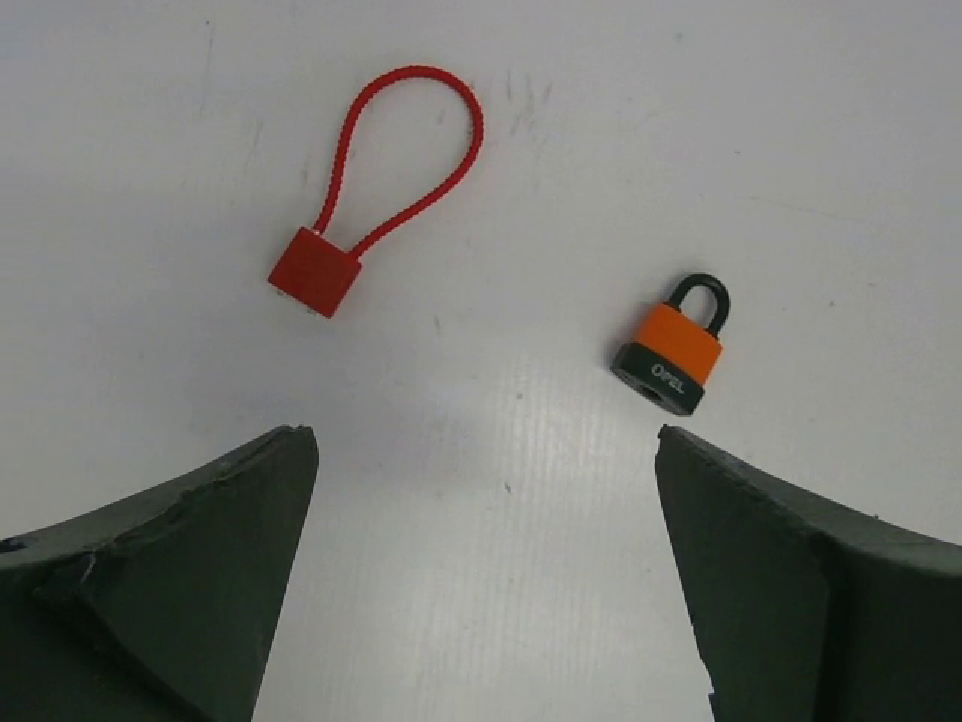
Tallying items from right to left across the image, does the red tag located at (x=316, y=271) get tallied before the orange padlock located at (x=669, y=360)?
Answer: no
Which side of the red tag located at (x=316, y=271), right or left from the camera's view, can a gripper come in from sideways with no risk of bumping the orange padlock located at (x=669, y=360)?
Answer: left
